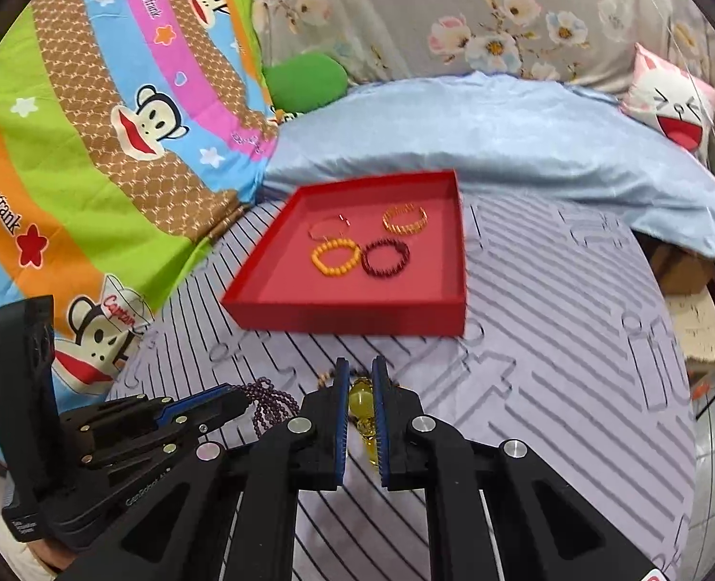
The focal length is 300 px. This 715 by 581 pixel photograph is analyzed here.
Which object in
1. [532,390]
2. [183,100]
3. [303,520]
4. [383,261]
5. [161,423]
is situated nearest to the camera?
[161,423]

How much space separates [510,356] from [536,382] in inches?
1.30

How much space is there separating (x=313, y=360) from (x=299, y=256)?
16.6 centimetres

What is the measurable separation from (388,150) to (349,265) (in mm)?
282

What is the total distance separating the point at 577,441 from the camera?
0.501 ft

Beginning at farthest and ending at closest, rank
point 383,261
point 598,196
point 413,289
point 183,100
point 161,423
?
point 183,100 → point 598,196 → point 383,261 → point 413,289 → point 161,423

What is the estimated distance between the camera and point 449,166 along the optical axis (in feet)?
1.510

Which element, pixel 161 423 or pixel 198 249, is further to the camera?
pixel 198 249

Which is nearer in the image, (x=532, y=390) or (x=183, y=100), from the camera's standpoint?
(x=532, y=390)

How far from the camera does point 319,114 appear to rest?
0.879 m

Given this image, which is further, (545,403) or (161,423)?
(545,403)

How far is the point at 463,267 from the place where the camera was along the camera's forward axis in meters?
0.242

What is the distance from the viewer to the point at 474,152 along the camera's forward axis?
0.437 m

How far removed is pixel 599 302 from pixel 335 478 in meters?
0.296

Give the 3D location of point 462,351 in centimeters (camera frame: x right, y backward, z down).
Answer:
(8.9, -23.7, 5.2)

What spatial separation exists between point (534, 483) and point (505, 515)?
0.036 feet

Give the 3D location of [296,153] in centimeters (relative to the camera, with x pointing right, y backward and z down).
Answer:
(-13.7, -60.3, -30.6)

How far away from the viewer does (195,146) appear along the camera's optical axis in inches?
20.81

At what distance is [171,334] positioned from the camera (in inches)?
13.67

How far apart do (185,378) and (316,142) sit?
568 mm

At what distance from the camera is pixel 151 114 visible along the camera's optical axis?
456 mm

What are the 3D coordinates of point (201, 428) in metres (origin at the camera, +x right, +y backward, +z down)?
(-0.087, -0.135, 0.076)

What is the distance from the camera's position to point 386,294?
1.000 ft
